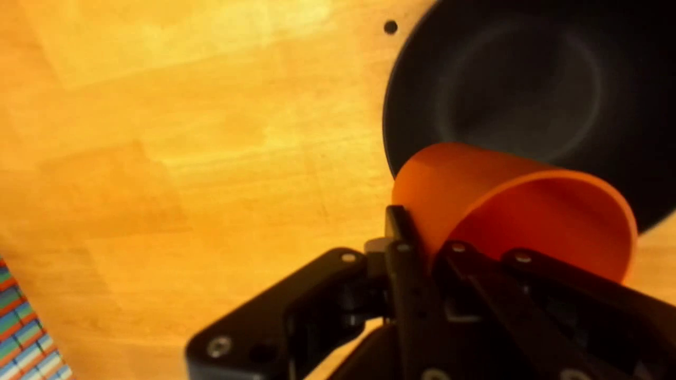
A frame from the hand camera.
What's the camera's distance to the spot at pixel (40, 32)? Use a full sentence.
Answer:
The spot at pixel (40, 32) has a depth from the camera of 343 mm.
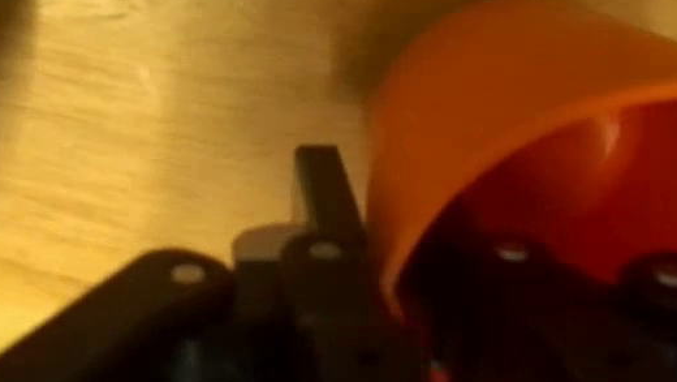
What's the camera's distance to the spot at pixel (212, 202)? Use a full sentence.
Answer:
The spot at pixel (212, 202) has a depth from the camera of 228 mm.
